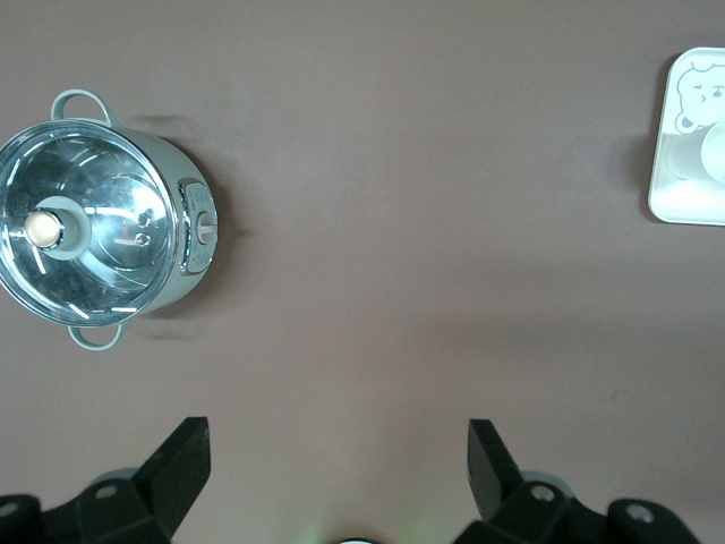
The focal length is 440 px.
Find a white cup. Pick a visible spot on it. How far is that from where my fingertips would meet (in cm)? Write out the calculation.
Where the fingertips would meet: pixel (338, 442), depth ≈ 16.4 cm
White cup: pixel (696, 158), depth ≈ 51.9 cm
Ahead = object depth − fingertip depth = 51.9 − 16.4 = 35.5 cm
Right of the fingertips ≈ 40.4 cm
Down from the fingertips ≈ -20.4 cm
Straight-line distance = √(ahead² + right² + down²) = √(35.5² + 40.4² + (-20.4)²) = 57.5 cm
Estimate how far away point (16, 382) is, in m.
0.697
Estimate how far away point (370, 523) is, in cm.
69.9
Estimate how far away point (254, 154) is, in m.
0.619
